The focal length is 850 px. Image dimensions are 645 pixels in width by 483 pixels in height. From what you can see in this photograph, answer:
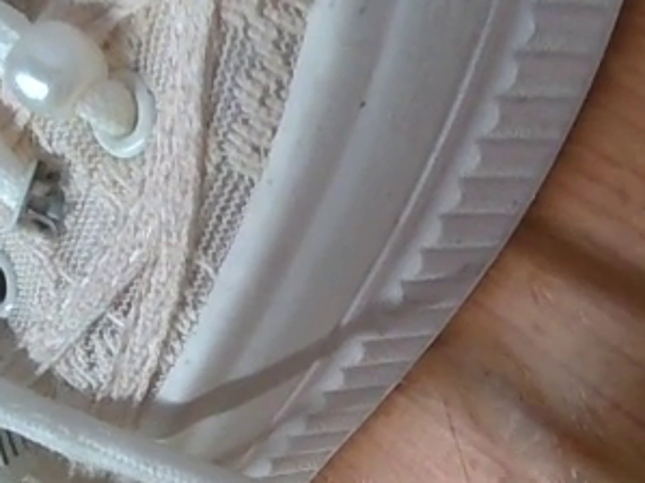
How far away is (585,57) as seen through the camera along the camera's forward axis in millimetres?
95

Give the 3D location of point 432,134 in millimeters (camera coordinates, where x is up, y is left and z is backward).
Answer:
(11, -11, -86)

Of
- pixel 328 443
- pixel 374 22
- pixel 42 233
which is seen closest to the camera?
pixel 374 22

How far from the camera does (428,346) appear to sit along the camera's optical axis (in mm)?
122

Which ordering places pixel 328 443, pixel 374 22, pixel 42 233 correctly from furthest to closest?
pixel 328 443 > pixel 42 233 > pixel 374 22

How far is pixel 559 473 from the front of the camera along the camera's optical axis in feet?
0.365

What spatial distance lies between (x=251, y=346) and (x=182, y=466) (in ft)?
0.048

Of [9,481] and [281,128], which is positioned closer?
[281,128]

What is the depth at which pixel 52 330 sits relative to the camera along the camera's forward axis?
9.9 cm

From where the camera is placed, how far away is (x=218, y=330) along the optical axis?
9.0 cm

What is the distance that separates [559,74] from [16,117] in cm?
6.1

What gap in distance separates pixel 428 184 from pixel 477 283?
0.030 m

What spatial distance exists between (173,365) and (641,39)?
0.066 m

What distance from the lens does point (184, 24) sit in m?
0.081

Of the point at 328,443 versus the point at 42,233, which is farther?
the point at 328,443

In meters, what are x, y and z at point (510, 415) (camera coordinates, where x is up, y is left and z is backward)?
(-0.024, -0.026, -0.115)

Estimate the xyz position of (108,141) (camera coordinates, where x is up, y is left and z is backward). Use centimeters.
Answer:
(1.0, 2.2, -9.2)

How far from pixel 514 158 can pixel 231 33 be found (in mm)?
36

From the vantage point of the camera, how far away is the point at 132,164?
91 millimetres

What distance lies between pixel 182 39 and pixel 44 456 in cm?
5.4

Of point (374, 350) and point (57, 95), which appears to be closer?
point (57, 95)

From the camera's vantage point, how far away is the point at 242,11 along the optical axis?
7.8 centimetres

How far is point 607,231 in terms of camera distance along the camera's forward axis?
10.4 centimetres
